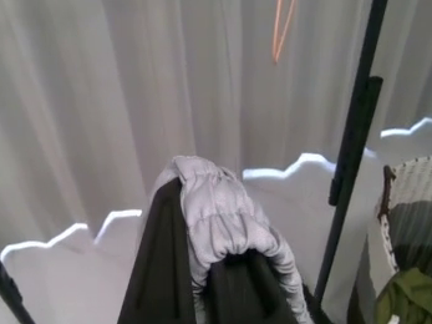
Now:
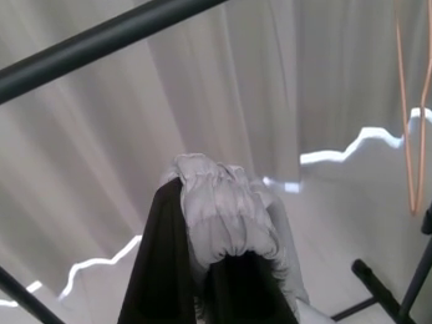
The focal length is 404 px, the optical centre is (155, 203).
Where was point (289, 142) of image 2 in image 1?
[232, 153]
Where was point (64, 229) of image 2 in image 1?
[2, 197]
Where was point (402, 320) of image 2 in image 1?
[314, 311]
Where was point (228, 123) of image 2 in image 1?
[174, 115]
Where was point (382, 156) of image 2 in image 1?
[318, 176]
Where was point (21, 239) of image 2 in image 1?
out of view
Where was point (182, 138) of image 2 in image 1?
[129, 121]
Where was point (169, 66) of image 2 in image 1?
[124, 44]
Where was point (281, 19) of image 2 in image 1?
[228, 22]
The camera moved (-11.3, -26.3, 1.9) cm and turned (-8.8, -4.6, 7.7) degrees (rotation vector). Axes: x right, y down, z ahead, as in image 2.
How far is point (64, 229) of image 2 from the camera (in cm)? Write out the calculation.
In image 1: (2, 197)
Lens distortion: small
Without the rotation = (2, 197) rotated by (8.8, 4.6, -7.7) degrees = (33, 154)
Parallax in y = 154 − 229 = -75 px
Pixels from centre = 154 − 203 = -49 px
Depth = (focal length × move down − pixels from centre × move ahead) ÷ parallax = (404 × (-26.3) − (-49) × 1.9) ÷ (-75) = (-10625.2 − (-93.1)) ÷ (-75) = -10532.1 ÷ (-75) = 140.4 cm
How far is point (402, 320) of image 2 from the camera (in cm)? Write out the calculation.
In image 1: (314, 311)
Lens distortion: small
Without the rotation = (314, 311) rotated by (8.8, 4.6, -7.7) degrees = (357, 225)
Parallax in y = 225 − 320 = -95 px
Pixels from centre = 225 − 203 = 22 px
Depth = (focal length × move down − pixels from centre × move ahead) ÷ parallax = (404 × (-26.3) − 22 × 1.9) ÷ (-95) = (-10625.2 − 41.8) ÷ (-95) = -10667 ÷ (-95) = 112.3 cm
